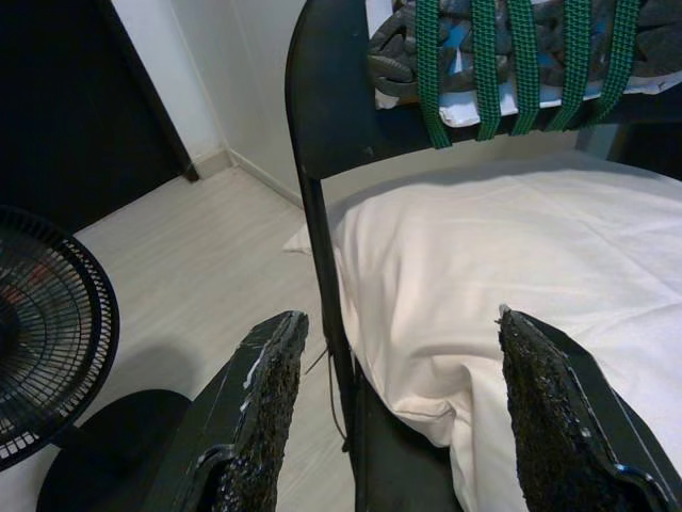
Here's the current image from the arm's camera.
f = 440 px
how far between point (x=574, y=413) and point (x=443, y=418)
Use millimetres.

236mm or so.

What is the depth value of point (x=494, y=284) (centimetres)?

Around 29.3cm.

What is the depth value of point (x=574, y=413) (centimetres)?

Approximately 7.3cm.

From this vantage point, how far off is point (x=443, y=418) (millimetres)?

That's 293mm.

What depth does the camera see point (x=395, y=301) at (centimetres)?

Its depth is about 33.2cm.

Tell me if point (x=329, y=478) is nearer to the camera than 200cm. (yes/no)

Yes

